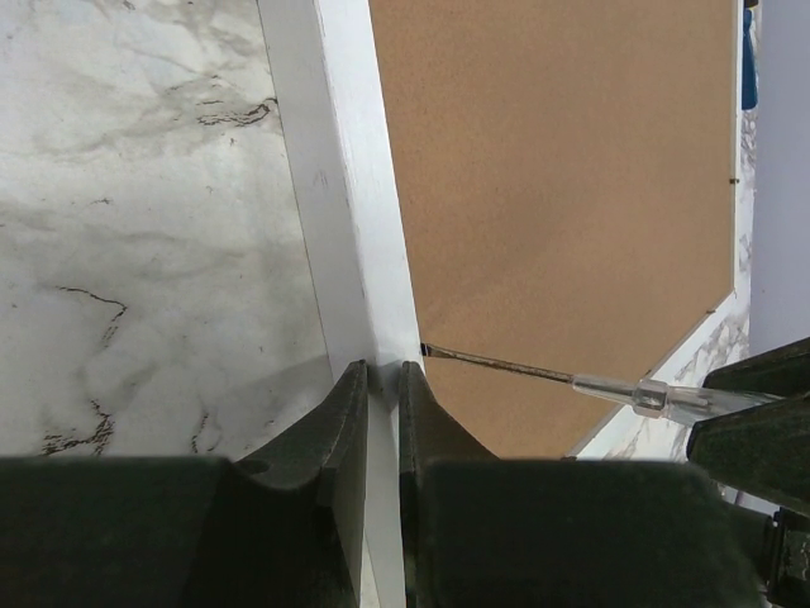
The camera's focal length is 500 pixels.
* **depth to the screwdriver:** 5 in
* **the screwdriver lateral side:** right
